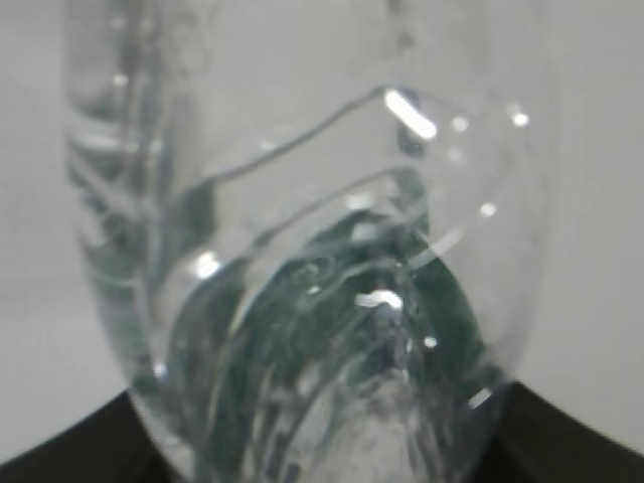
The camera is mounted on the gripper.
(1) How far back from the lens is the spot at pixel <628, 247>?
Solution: 403 mm
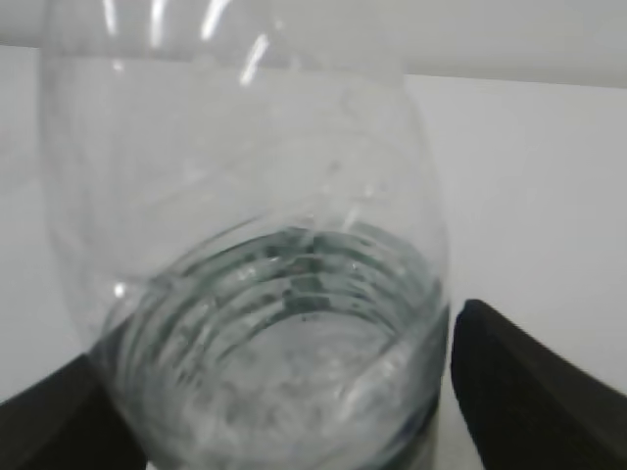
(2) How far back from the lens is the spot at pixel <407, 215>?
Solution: 253 mm
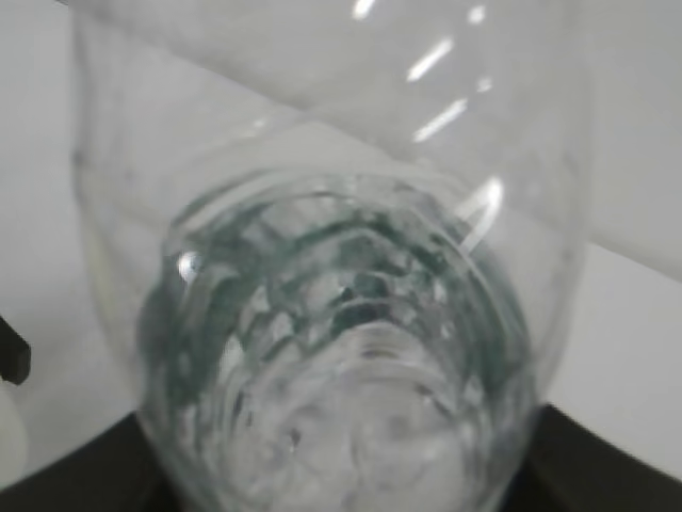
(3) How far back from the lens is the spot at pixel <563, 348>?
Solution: 392 mm
